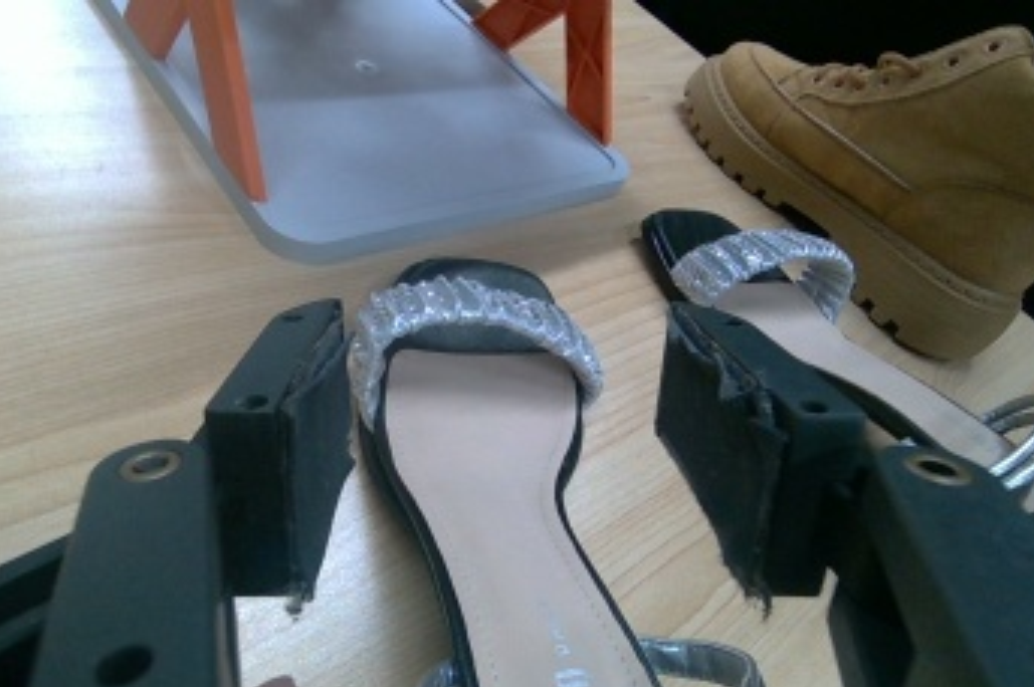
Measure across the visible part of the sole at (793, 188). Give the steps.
Real size ≈ 25.5 cm
Endpoints: (689, 104), (987, 344)
Apparent size = √((987 − 689)² + (344 − 104)²) = 383 px
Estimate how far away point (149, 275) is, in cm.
24.5
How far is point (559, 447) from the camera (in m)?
0.24
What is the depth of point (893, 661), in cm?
6.7
